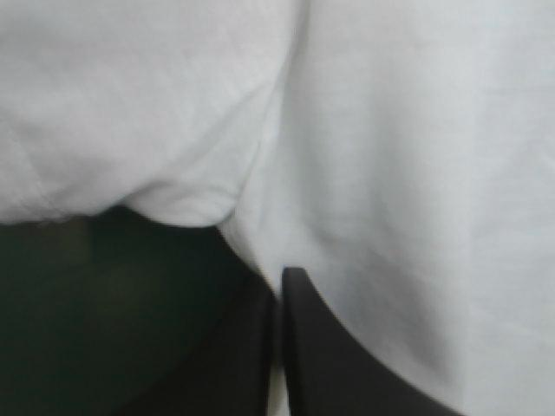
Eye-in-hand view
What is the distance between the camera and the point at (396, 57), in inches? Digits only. 4.1
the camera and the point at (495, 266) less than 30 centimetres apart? Yes.
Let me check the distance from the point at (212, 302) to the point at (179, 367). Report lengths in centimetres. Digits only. 4.8
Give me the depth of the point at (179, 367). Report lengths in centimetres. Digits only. 7.2
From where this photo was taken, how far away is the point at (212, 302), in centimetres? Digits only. 12.0
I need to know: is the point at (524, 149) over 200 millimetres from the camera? No.
